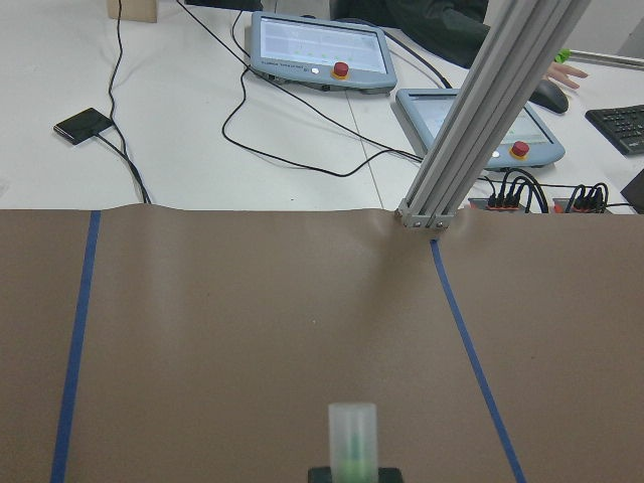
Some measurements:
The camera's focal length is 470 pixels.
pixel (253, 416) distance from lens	0.43 m
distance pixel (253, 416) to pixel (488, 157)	0.37 m
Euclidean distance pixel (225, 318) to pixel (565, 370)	0.38 m
